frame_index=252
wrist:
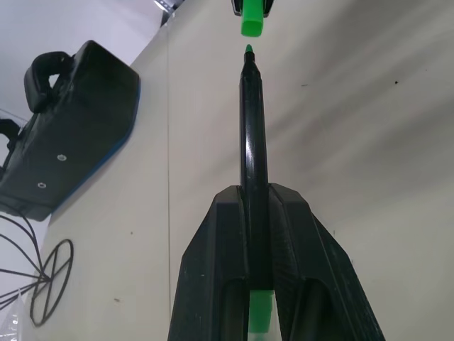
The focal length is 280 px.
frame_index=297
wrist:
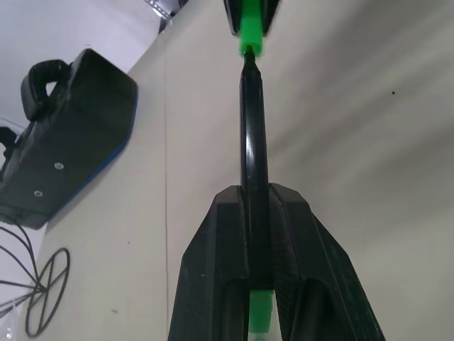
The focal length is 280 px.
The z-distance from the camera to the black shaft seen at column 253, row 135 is 10.2 cm.
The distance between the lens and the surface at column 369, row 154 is 16.5 cm.
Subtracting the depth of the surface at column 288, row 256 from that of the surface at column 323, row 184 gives 11.3 cm.
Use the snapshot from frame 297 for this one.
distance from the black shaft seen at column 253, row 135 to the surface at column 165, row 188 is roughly 23.8 cm
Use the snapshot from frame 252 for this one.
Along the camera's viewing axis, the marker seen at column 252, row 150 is 9.9 cm out.
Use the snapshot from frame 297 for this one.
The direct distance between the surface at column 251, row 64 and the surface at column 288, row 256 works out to 8.0 cm.
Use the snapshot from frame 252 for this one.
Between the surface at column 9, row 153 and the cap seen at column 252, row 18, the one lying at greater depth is the surface at column 9, row 153.
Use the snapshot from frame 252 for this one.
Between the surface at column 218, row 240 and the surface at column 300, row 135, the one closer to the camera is the surface at column 218, row 240.
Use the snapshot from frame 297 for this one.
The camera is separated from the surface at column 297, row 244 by 6.5 cm.
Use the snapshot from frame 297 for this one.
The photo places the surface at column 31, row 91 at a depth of 44.6 cm.
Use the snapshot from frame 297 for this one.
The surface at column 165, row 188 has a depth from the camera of 32.4 cm.
